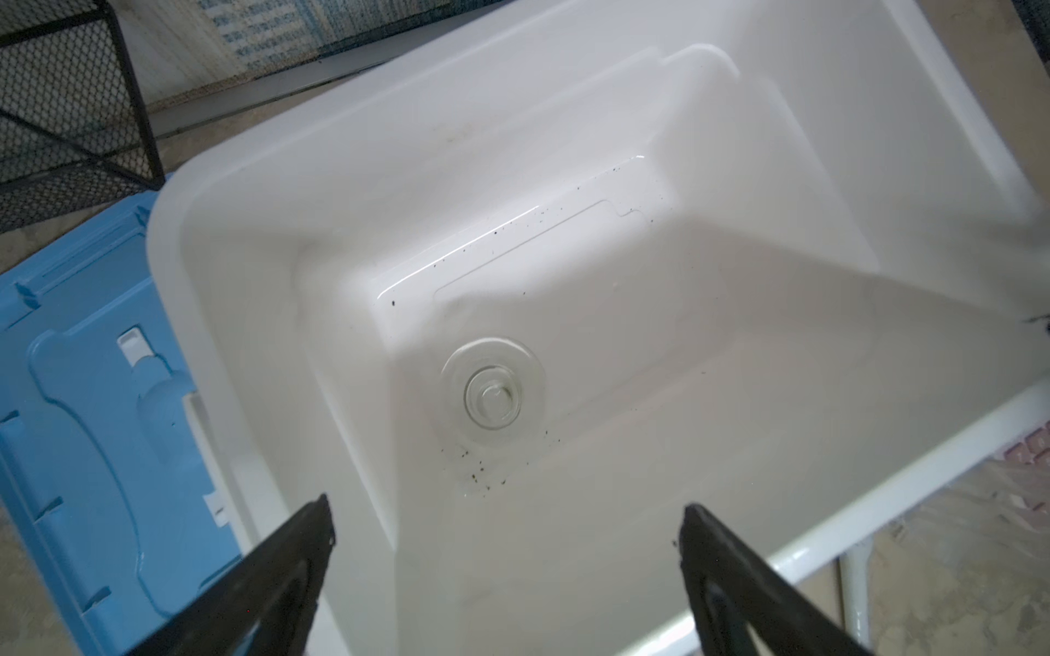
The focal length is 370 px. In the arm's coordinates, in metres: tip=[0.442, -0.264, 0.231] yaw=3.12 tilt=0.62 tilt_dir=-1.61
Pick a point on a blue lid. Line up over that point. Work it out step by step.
Blue lid: at (104, 474)
Spot straight below the gripper: (496, 424)
Error right in the picture ~ -0.307 m
Error up in the picture ~ -0.035 m
Picture right, in the arm's axes = (cos(yaw), sin(yaw)) = (cos(3.12), sin(3.12)) = (-1.000, 0.022)
Picture up, in the arm's axes = (-sin(yaw), cos(yaw)) = (-0.022, -1.000)
Move = error right * picture right + error up * picture up = -0.307 * (-1.000, 0.022) + (-0.035) * (-0.022, -1.000) = (0.308, 0.028) m
Goal = tip + move = (0.442, -0.264) + (0.308, 0.028) = (0.750, -0.236) m
Length of the move = sqrt(0.308**2 + 0.028**2) = 0.309 m
Already lined up (within 0.02 m)? 0.309 >= 0.02, so no
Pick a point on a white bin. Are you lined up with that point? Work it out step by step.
White bin: at (716, 197)
Spot straight below the gripper: (496, 424)
Error right in the picture ~ 0.162 m
Error up in the picture ~ 0.159 m
Picture right, in the arm's axes = (cos(yaw), sin(yaw)) = (cos(3.12), sin(3.12)) = (-1.000, 0.022)
Picture up, in the arm's axes = (-sin(yaw), cos(yaw)) = (-0.022, -1.000)
Move = error right * picture right + error up * picture up = 0.162 * (-1.000, 0.022) + 0.159 * (-0.022, -1.000) = (-0.165, -0.155) m
Goal = tip + move = (0.442, -0.264) + (-0.165, -0.155) = (0.277, -0.419) m
Length of the move = sqrt((-0.165)**2 + (-0.155)**2) = 0.226 m
Lined up (within 0.02 m)? 0.226 >= 0.02, so no
